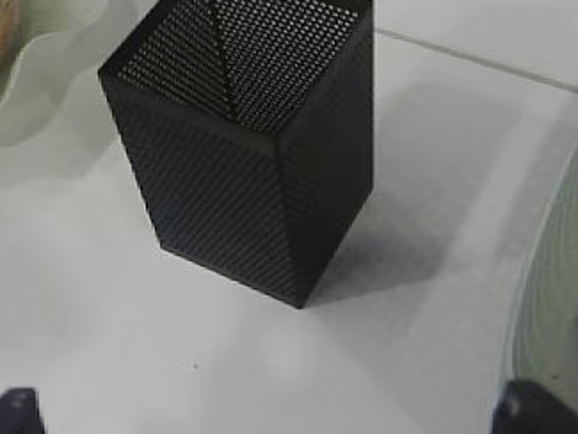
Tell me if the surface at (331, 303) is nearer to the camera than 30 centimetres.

no

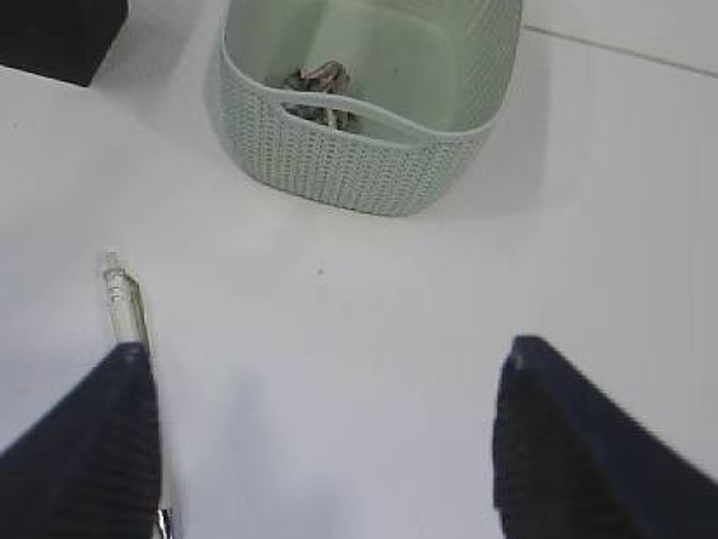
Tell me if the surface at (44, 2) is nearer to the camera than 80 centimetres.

yes

